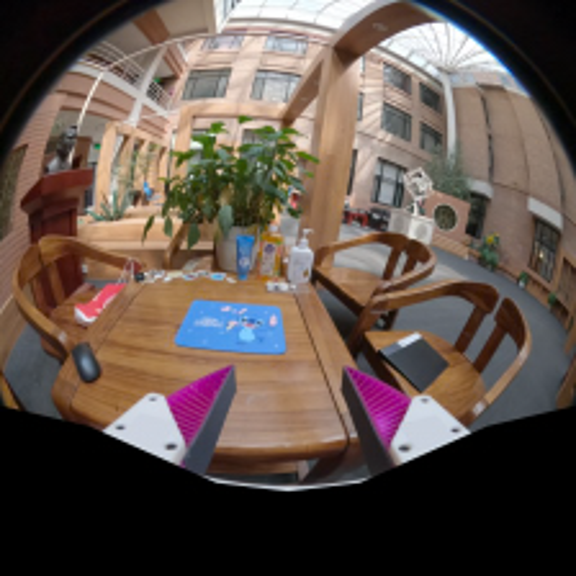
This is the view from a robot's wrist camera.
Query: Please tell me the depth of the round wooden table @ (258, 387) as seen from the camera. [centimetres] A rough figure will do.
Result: 39 cm.
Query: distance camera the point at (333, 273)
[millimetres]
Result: 1462 mm.
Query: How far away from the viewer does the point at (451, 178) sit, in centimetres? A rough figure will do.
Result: 576 cm.
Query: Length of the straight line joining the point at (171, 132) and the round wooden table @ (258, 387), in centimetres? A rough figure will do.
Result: 893 cm.
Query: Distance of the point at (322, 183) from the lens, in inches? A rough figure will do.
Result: 67 in.
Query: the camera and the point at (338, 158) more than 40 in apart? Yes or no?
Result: Yes.
